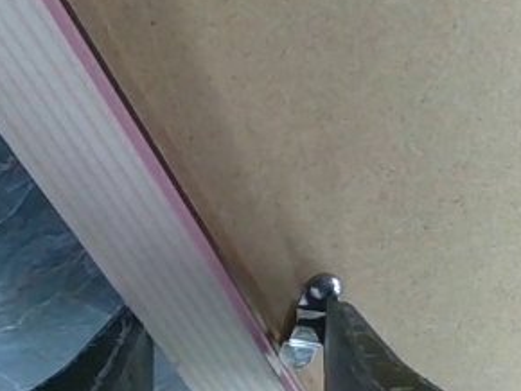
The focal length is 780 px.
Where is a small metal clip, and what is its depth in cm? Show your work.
Position in the image: (308, 348)
Endpoints: (295, 367), (327, 276)
Size in pixels = √((327 - 295)² + (367 - 276)²) = 96 px
True size ≈ 2.0 cm
Distance from the camera = focal length · true size / size in pixels = 780 · 2.0 / 96 = 16.2 cm
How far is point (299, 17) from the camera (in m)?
0.127
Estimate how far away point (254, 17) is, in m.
0.125
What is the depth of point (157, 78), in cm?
12.8
